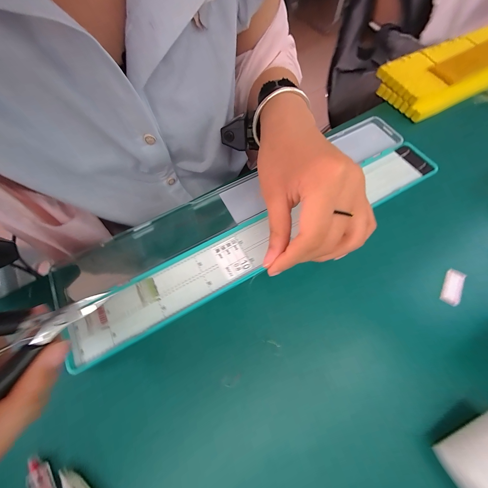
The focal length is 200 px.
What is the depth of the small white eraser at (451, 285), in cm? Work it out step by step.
Endpoints: (456, 270), (448, 304)
True size ≈ 3.5 cm
Apparent size = √((456 − 448)² + (304 − 270)²) = 35 px
Distance = focal length × true size / apparent size = 200 × 3.5 / 35 = 20.0 cm
